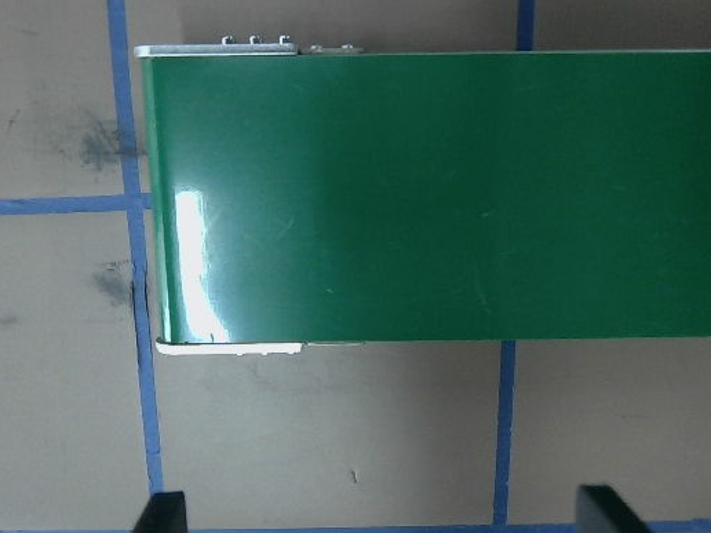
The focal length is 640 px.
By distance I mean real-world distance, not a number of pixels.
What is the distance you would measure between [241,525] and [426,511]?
13.1 centimetres

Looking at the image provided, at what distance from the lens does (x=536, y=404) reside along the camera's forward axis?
438mm

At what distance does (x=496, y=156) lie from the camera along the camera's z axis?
33.7 centimetres

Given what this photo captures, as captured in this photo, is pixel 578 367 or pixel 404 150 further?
pixel 578 367

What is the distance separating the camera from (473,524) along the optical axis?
0.455m

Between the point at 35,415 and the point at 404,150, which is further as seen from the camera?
the point at 35,415

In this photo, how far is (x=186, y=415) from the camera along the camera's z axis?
429 mm

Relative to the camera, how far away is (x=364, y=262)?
0.344 meters

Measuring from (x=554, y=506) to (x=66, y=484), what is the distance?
343mm

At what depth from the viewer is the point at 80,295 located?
408 millimetres

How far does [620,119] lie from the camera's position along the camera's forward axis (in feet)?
1.107

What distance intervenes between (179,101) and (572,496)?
37.0 centimetres

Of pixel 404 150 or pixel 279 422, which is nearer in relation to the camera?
pixel 404 150

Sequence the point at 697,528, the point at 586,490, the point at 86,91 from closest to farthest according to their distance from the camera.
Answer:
the point at 586,490 → the point at 86,91 → the point at 697,528

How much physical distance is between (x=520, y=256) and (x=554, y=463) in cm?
18.0

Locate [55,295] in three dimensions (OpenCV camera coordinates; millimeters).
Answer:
(-195, 19, 408)

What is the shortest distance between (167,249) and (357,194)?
10.6 centimetres

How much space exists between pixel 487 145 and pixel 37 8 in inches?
10.80

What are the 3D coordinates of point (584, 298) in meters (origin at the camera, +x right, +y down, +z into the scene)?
(0.126, 0.017, 0.355)

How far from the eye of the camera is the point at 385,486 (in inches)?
17.56

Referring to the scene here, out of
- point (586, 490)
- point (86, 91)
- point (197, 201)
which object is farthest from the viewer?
point (86, 91)

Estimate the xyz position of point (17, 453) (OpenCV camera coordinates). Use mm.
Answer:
(-234, 130, 430)

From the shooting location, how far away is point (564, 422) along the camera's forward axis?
441 millimetres
